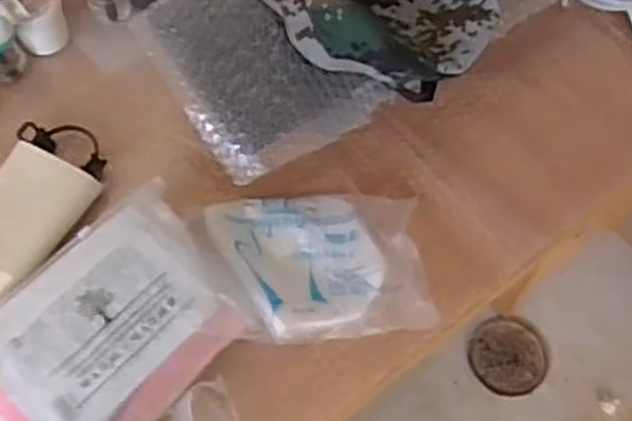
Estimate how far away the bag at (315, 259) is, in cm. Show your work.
Edges: (193, 229), (412, 211)
Real span ≈ 20.5 cm
Span in the image = √((412 − 193)² + (229 − 211)²) = 220 px
Focal length ≈ 780 px
Depth = focal length × real span ÷ span in the image = 780 × 20.5 ÷ 220 = 72.7 cm
